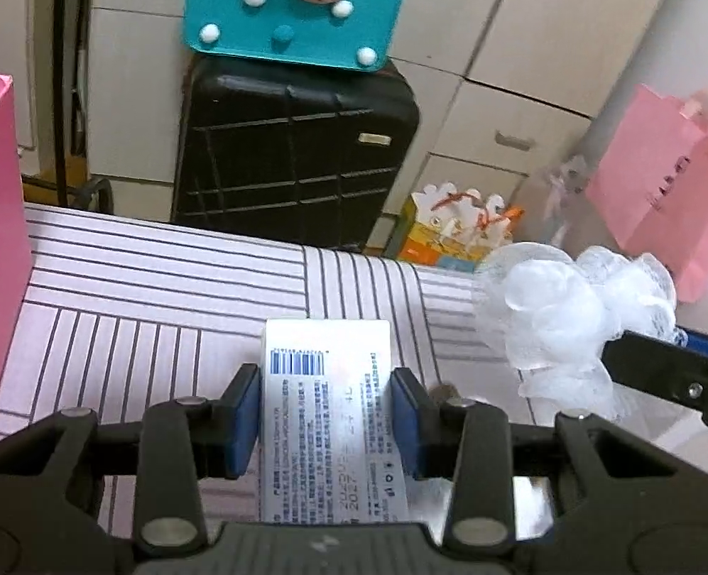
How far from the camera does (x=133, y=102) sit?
2.896ft

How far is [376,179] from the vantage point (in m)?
0.830

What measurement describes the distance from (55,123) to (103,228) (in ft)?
1.800

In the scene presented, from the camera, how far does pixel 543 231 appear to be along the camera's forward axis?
1.087 meters

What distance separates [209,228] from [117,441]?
786 mm

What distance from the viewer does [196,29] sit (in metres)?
0.637

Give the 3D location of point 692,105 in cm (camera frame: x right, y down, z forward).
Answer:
(58.7, -29.9, 73.3)

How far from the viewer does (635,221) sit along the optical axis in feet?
2.678

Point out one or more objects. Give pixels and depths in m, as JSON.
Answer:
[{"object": "flat packet", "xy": [328, 421], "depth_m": 0.145}]

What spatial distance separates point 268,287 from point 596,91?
995 millimetres

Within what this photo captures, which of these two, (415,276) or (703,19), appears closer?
(415,276)

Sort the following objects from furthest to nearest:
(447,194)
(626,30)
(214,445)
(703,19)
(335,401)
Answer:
(447,194), (626,30), (703,19), (335,401), (214,445)

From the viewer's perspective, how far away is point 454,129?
1038mm

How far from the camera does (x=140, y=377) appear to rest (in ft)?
0.727

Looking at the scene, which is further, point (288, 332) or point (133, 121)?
point (133, 121)

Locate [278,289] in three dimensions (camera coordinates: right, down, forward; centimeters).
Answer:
(-4.0, 0.1, 28.2)

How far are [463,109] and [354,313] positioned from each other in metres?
0.831

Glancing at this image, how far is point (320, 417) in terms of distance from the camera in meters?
0.145
